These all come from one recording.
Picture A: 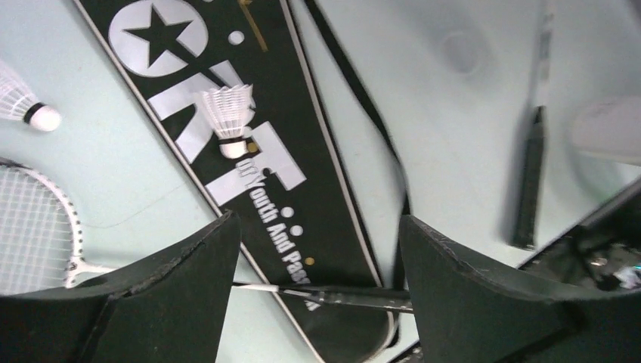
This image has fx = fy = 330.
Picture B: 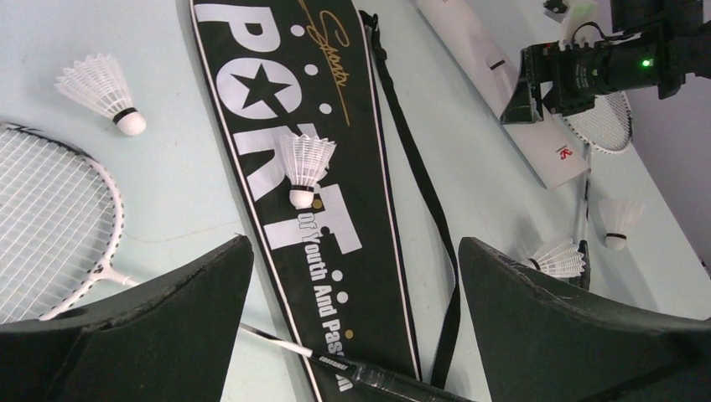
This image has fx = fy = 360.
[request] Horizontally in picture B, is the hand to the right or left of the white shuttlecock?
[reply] Right
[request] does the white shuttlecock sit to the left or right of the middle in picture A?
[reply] Left
